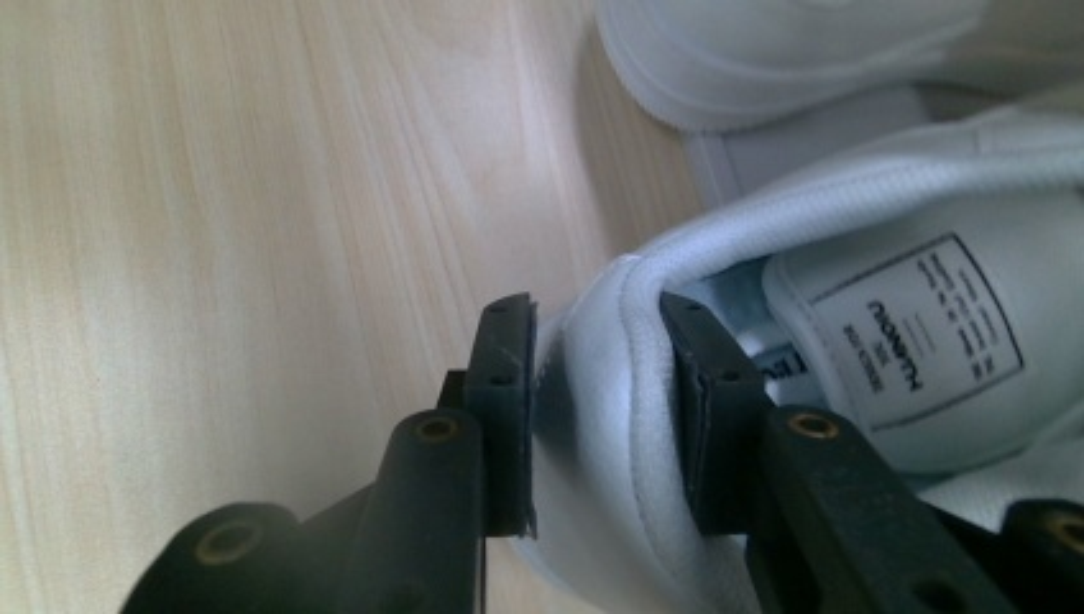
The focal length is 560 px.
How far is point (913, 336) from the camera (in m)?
0.133
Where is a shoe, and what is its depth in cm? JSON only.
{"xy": [724, 62], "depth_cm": 16.5}
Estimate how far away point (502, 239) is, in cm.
19.6
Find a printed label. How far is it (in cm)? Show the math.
Position in the image: (913, 315)
Opposite edges: (845, 370), (992, 297)
Size in the image = √((992 - 845)² + (370 - 297)²) = 164 px
Real size ≈ 4.1 cm
Distance from the camera = focal length · real size / size in the image = 560 · 4.1 / 164 = 14.0 cm
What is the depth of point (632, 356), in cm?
8.7
